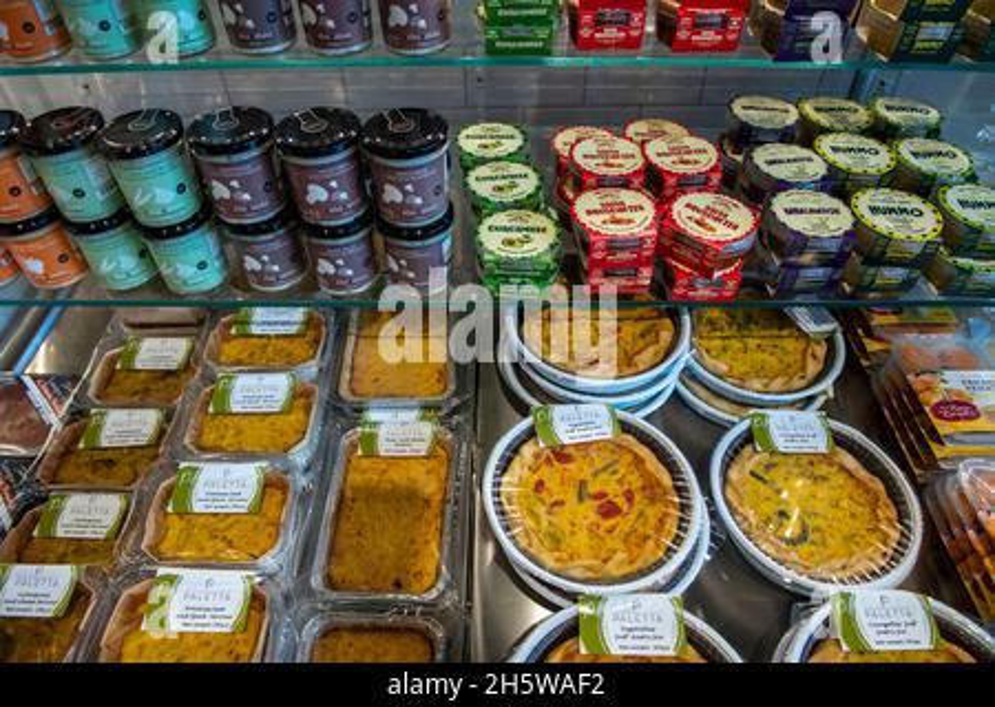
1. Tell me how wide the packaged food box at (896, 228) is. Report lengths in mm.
I'd put it at 97 millimeters.
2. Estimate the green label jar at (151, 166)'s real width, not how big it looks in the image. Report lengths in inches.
About 2.6 inches across.
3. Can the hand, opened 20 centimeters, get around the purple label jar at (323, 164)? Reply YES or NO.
YES
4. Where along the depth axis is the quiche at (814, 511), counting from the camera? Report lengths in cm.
97.2 centimeters, roughly.
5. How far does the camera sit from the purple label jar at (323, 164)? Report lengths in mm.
836 millimeters, roughly.
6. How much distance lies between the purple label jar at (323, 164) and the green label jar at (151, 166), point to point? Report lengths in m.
Best guess: 0.157 meters.
